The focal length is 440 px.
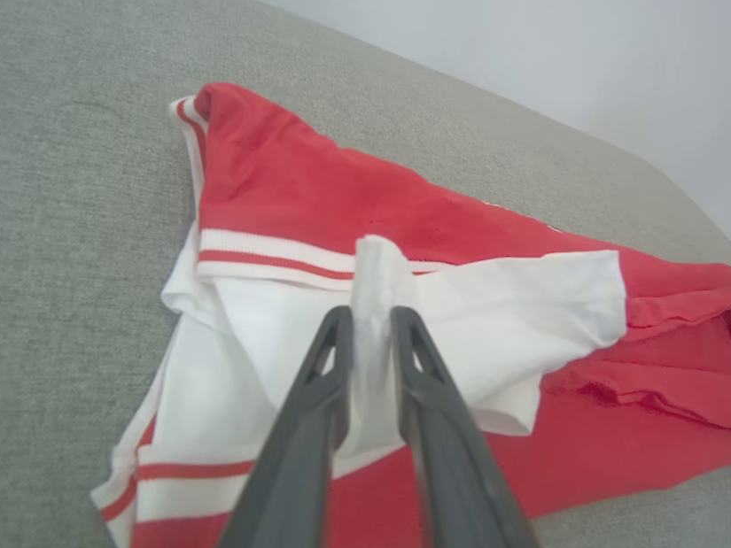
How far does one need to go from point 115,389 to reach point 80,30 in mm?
179

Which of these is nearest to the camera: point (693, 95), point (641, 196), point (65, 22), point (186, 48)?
point (65, 22)

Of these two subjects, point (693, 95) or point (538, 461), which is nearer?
point (538, 461)

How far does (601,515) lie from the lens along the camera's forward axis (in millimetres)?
173

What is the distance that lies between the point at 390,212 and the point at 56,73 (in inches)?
5.87

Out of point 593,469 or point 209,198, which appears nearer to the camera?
point 209,198

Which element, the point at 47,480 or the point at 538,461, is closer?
the point at 47,480

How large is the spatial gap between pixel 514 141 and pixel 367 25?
0.320 meters

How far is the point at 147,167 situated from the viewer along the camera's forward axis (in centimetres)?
16.2

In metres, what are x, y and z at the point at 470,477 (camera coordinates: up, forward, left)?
(-0.030, 0.063, -0.015)

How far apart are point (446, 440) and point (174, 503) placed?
7.1 cm

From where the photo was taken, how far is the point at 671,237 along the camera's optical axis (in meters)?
0.382

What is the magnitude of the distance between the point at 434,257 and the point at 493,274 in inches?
1.29

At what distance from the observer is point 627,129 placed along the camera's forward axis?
81.2 centimetres

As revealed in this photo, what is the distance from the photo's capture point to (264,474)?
0.203 ft

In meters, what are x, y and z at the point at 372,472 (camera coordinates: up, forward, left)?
(-0.063, 0.137, -0.002)

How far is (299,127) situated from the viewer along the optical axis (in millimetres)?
164

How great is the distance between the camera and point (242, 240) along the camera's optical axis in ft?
0.448

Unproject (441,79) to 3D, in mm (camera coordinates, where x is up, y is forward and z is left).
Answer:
(176, 394, -68)

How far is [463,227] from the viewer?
19.5cm

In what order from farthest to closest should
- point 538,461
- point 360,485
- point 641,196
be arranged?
point 641,196
point 538,461
point 360,485

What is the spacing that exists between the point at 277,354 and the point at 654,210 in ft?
1.389

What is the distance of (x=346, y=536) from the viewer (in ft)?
0.417
